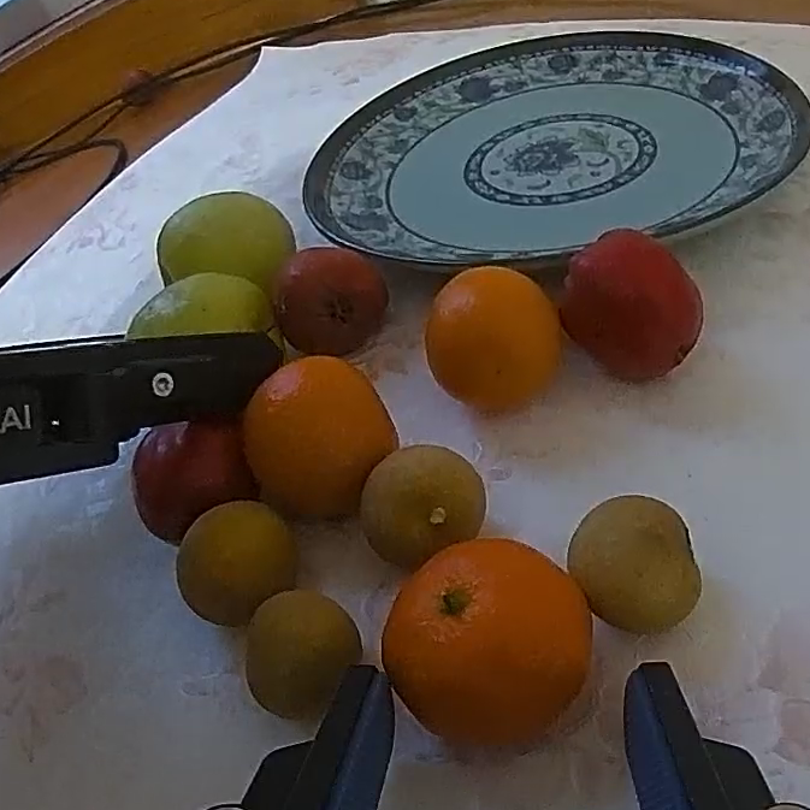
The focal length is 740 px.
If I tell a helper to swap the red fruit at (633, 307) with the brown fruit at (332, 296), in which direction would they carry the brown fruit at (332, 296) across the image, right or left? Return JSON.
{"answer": "right"}
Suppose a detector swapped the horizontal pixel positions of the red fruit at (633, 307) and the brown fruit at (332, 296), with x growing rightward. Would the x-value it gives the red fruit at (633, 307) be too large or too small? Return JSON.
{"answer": "too small"}
